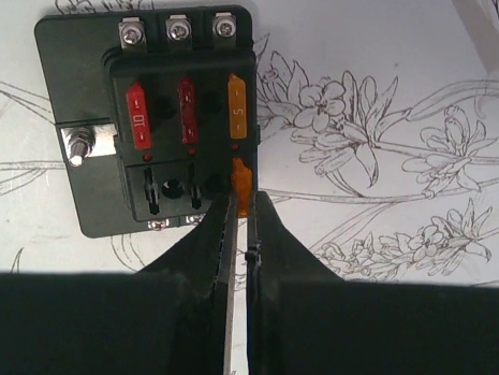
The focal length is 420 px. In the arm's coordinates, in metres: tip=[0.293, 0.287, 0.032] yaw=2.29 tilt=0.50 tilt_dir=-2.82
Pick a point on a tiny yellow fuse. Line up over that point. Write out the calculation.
Tiny yellow fuse: pixel (236, 85)
Spot straight below the gripper: (219, 169)
Error right in the image ≈ 0.002 m
Error up in the image ≈ 0.042 m
Image right, in the arm's axes = (cos(yaw), sin(yaw)) = (cos(2.29), sin(2.29)) = (-0.659, 0.752)
Image up, in the arm's axes = (-sin(yaw), cos(yaw)) = (-0.752, -0.659)
Move = error right × image right + error up × image up = 0.002 × (-0.659, 0.752) + 0.042 × (-0.752, -0.659) = (-0.033, -0.026) m
Goal = tip + move = (0.293, 0.287) + (-0.033, -0.026) = (0.260, 0.261) m
Length of the move = √((-0.033)² + (-0.026)²) = 0.042 m
Lined up before the move (within 0.02 m)? 0.042 ≥ 0.02, so no
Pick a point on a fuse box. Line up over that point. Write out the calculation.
Fuse box: pixel (152, 88)
Spot straight below the gripper: (219, 169)
Error right in the image ≈ -0.023 m
Error up in the image ≈ 0.041 m
Image right, in the arm's axes = (cos(yaw), sin(yaw)) = (cos(2.29), sin(2.29)) = (-0.659, 0.752)
Image up, in the arm's axes = (-sin(yaw), cos(yaw)) = (-0.752, -0.659)
Move = error right × image right + error up × image up = -0.023 × (-0.659, 0.752) + 0.041 × (-0.752, -0.659) = (-0.016, -0.044) m
Goal = tip + move = (0.293, 0.287) + (-0.016, -0.044) = (0.277, 0.243) m
Length of the move = √((-0.016)² + (-0.044)²) = 0.047 m
Lined up before the move (within 0.02 m)? 0.047 ≥ 0.02, so no
